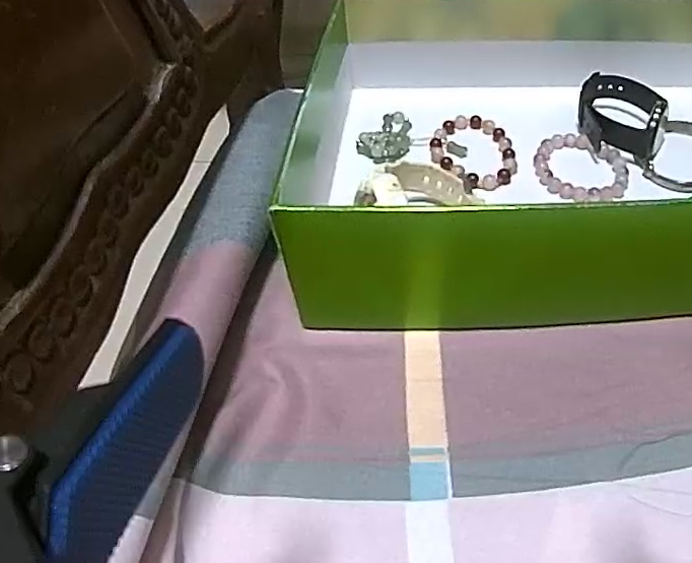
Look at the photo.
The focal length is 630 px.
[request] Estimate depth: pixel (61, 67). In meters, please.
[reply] 0.191 meters
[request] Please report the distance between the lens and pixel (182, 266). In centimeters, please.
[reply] 26.6 centimeters
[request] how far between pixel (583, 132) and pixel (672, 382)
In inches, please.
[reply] 6.7 inches
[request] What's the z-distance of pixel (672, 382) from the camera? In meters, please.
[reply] 0.236 meters
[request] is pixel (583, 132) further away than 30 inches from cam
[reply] no
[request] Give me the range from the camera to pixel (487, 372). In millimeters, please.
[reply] 256 millimeters
